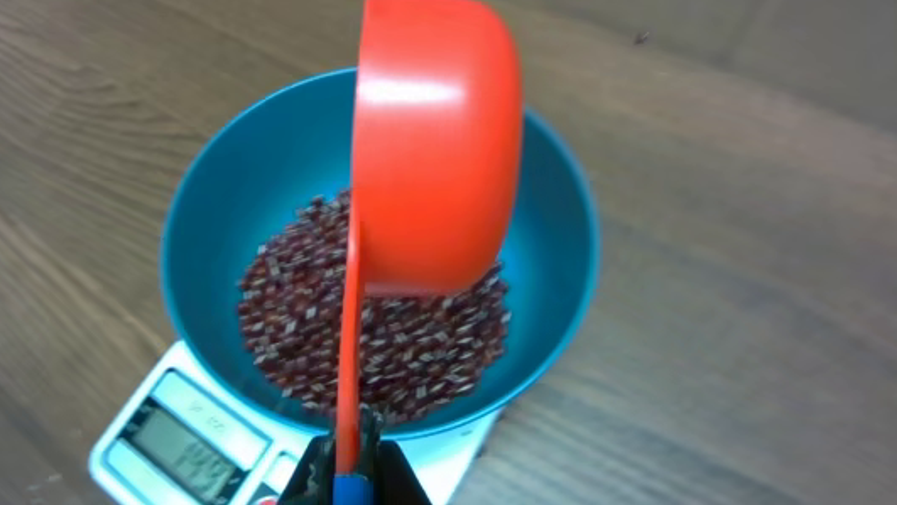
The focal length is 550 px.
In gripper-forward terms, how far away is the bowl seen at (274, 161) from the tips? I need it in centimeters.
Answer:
19.0
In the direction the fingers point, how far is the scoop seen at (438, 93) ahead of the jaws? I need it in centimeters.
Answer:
2.2
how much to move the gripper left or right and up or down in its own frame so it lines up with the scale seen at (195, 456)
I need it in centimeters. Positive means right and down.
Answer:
(-8.2, 11.7)
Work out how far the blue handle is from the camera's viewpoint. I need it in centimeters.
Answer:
7.2
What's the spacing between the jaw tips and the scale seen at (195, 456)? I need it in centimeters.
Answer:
18.9
